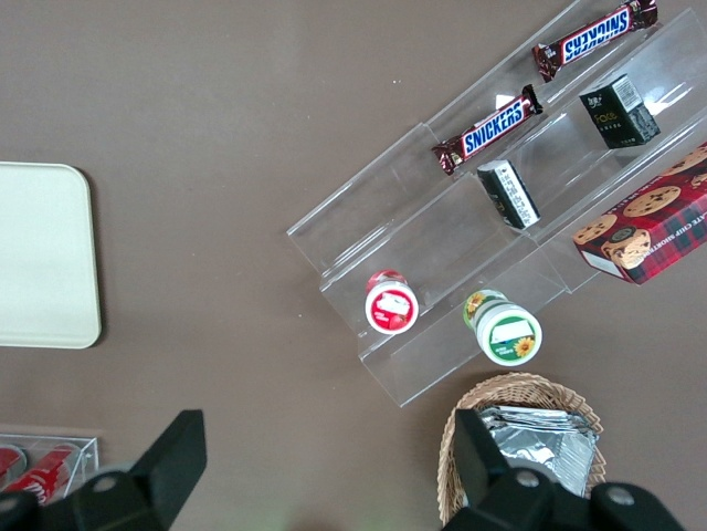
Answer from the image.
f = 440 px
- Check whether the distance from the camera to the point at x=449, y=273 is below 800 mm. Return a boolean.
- True
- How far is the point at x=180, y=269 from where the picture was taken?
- 608 mm
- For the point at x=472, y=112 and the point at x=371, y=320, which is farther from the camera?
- The point at x=472, y=112
